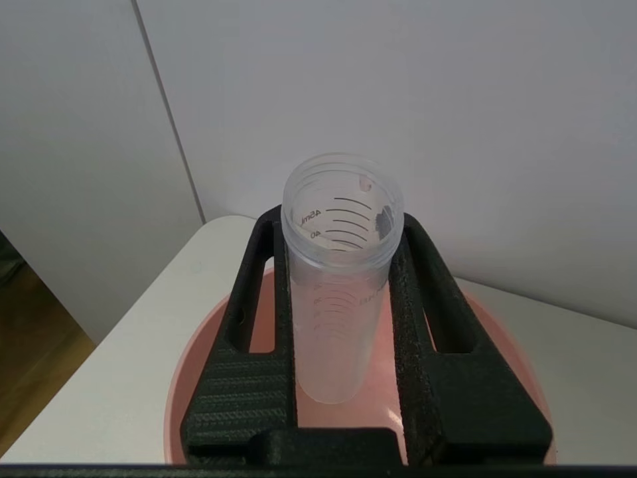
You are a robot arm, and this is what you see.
- What's the range from the camera to the spot at column 24, row 61?
- The spot at column 24, row 61 sits about 12.2 in away.
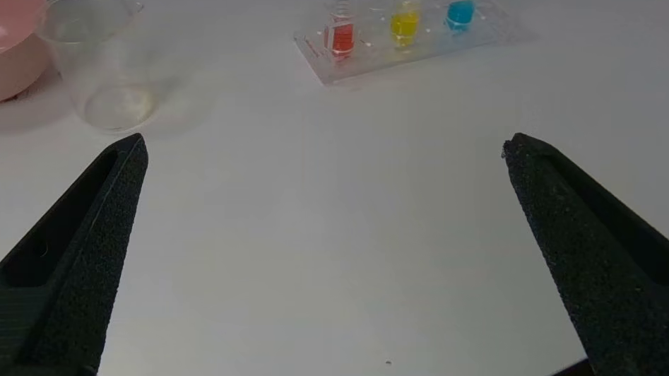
- What's the range from the camera to the spot at column 249, row 117?
- The spot at column 249, row 117 sits about 16.7 in away.
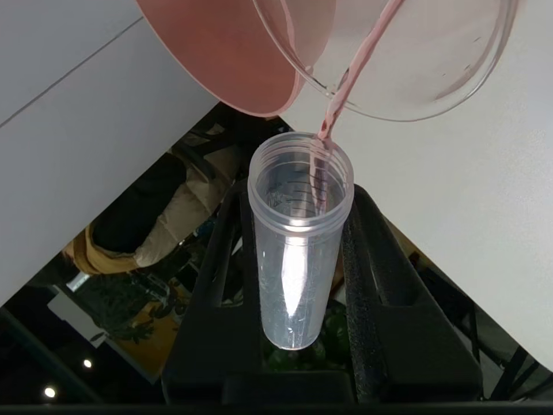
- What's the range from the camera to the spot at column 200, row 298?
- The spot at column 200, row 298 sits about 3.2 in away.
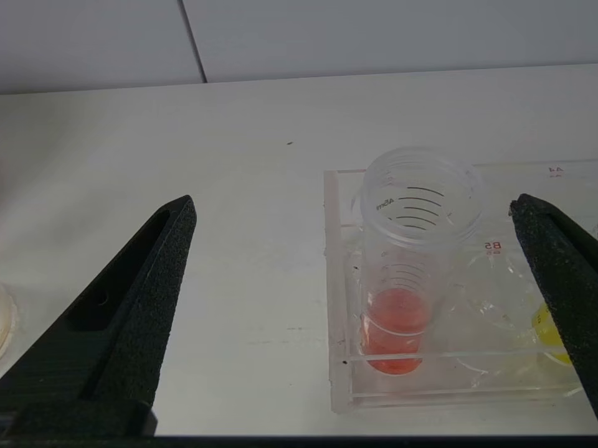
- What's the range from the camera to the spot at column 352, row 212?
- The spot at column 352, row 212 sits about 10.0 in away.
